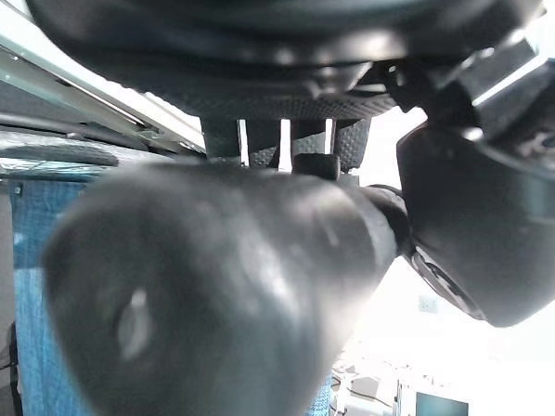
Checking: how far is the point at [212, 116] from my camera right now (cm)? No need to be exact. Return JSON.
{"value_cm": 9}

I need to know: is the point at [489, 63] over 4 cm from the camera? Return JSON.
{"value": true}

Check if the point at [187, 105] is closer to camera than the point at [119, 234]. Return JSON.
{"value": false}

